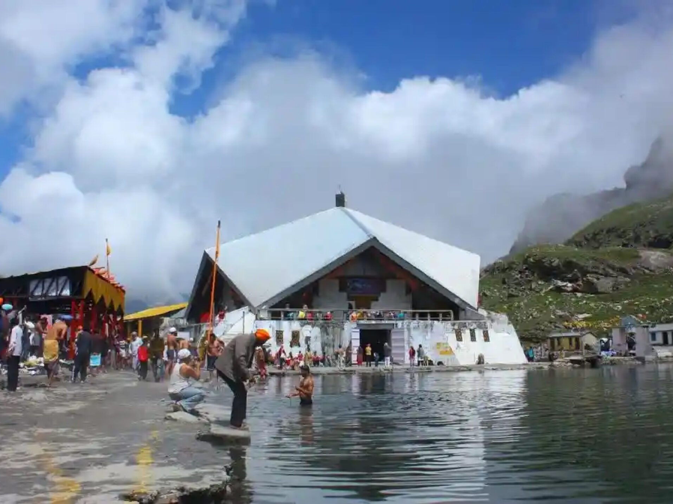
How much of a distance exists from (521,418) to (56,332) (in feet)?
33.2

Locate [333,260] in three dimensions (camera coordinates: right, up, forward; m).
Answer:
(-0.17, -0.50, 43.59)

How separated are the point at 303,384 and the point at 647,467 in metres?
7.68

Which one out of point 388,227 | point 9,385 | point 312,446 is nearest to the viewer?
point 312,446

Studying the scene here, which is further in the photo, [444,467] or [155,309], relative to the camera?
[155,309]

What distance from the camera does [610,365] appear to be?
37.7m

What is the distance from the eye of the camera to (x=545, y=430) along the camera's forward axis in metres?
9.68

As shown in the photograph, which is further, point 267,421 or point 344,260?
point 344,260

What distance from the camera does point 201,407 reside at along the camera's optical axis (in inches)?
475

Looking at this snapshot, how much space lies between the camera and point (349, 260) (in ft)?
151

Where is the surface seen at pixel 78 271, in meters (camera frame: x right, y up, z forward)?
(-9.36, -0.70, 26.76)

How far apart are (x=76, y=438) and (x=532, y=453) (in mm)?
5026

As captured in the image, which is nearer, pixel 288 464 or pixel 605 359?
pixel 288 464

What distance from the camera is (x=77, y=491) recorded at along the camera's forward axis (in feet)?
17.1

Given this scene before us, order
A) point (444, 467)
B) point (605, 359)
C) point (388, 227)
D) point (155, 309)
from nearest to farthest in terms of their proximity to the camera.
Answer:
1. point (444, 467)
2. point (605, 359)
3. point (388, 227)
4. point (155, 309)

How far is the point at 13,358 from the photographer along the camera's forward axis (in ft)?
47.3

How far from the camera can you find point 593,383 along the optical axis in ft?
67.7

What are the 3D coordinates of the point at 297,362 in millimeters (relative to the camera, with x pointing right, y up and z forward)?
(-1871, -5286, 34691)

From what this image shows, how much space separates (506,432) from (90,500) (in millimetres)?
6114

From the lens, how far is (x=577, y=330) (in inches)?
2320

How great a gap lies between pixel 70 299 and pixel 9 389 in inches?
573

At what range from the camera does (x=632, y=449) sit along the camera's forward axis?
7.87m

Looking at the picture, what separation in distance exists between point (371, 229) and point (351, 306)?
619 cm
